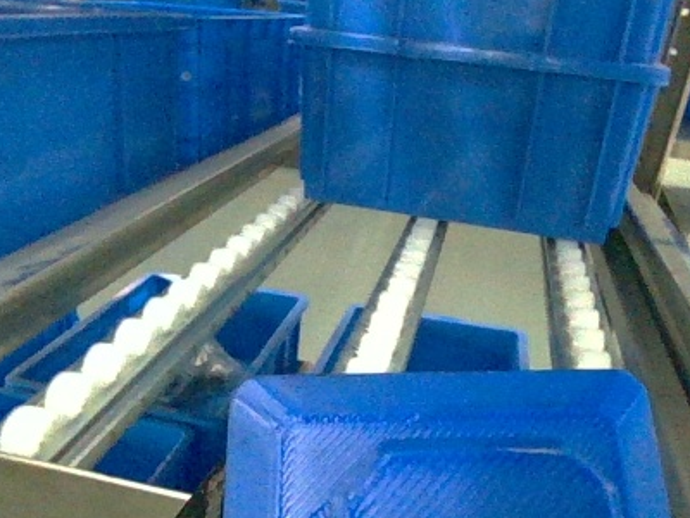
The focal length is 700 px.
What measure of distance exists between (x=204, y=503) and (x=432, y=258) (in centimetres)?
57.4

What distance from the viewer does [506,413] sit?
0.215 ft

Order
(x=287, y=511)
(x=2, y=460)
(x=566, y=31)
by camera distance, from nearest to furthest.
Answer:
(x=287, y=511) → (x=2, y=460) → (x=566, y=31)

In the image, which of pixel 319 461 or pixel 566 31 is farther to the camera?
pixel 566 31

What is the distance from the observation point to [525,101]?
0.668 m

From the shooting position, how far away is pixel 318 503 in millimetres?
63

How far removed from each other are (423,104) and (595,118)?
163 mm

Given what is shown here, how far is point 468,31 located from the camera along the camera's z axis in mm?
663

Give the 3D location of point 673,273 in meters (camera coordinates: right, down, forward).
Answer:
(0.269, 0.012, 0.563)

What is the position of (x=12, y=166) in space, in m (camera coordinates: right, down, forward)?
(-0.242, -0.067, 0.523)

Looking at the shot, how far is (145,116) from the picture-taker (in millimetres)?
711

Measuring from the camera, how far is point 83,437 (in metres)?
0.347

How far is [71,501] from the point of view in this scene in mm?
289

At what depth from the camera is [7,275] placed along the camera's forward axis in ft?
1.531

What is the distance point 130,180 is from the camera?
0.698 m

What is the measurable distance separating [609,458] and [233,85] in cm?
87.1

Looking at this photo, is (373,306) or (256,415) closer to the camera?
(256,415)

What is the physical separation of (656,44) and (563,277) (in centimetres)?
22.5

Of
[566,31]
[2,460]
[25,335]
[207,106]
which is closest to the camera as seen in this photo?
[2,460]

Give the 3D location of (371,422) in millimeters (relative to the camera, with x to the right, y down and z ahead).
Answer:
(3, 16, 66)

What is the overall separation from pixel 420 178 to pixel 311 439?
2.214ft

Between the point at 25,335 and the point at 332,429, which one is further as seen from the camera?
the point at 25,335

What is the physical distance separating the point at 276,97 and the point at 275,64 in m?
0.048
